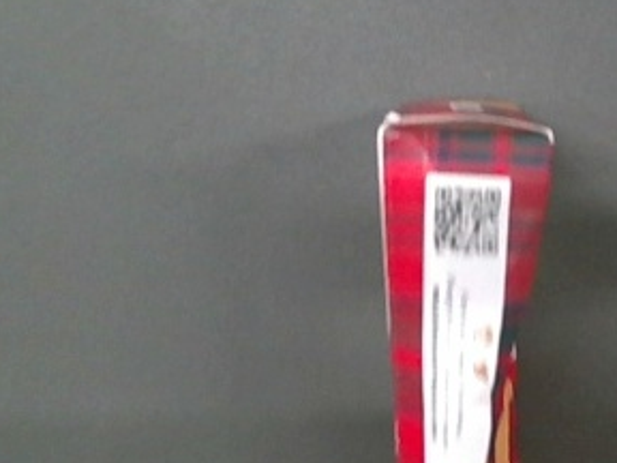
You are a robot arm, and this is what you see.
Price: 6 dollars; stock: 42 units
Operator: If I drew a straight line from the spot at (365, 37) to the red cookie box at (461, 412), how long would it be? Report lengths in inches. Roughly is fine.
Robot: 6 inches
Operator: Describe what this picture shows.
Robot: A slim red plaid box with a white label and a QR code rests against a plain dark grey surface, with its lower end cut off by the bottom of the frame.
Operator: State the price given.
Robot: 6 dollars
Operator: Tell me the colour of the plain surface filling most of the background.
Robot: The background surface is dark grey.
Operator: What's the distance to the spot at (82, 39) from the camera position? Report lengths in inches. Roughly is fine.
Robot: 12 inches
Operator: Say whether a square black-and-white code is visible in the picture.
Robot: Yes, there is one.
